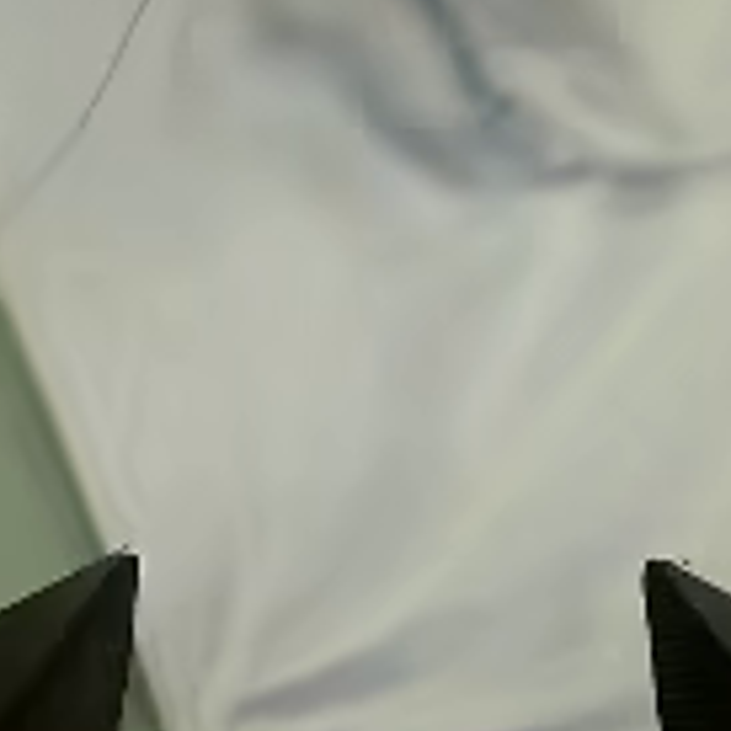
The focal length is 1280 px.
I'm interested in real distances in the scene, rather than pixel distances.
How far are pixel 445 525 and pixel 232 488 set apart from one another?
0.054 m

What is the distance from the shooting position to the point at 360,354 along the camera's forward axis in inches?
9.84

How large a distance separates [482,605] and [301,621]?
47 millimetres

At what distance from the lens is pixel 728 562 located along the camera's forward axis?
13.12 inches

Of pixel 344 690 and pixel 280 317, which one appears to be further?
pixel 344 690

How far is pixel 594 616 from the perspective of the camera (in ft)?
1.057

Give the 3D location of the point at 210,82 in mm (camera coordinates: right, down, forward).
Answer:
(-25, -46, 210)

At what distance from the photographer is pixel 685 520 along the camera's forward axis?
31.7 cm

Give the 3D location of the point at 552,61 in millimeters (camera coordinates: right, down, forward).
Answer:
(34, -55, 233)

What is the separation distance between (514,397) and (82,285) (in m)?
0.098

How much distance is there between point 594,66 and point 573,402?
0.251 ft

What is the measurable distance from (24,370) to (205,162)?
48 mm

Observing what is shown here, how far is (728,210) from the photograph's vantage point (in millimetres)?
270

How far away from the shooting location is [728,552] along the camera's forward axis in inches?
13.02

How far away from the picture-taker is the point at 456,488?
27.9 centimetres

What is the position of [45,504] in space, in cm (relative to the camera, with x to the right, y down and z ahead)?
(-5.9, 2.6, 23.9)

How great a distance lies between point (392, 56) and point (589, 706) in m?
0.197

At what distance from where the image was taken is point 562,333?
10.57 inches

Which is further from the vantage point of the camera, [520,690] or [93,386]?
[520,690]

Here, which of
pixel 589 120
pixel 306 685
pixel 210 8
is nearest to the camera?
pixel 210 8

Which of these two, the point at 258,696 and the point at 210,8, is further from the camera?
the point at 258,696

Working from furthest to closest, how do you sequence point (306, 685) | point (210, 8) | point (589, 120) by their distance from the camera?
1. point (306, 685)
2. point (589, 120)
3. point (210, 8)

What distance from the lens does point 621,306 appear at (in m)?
0.271
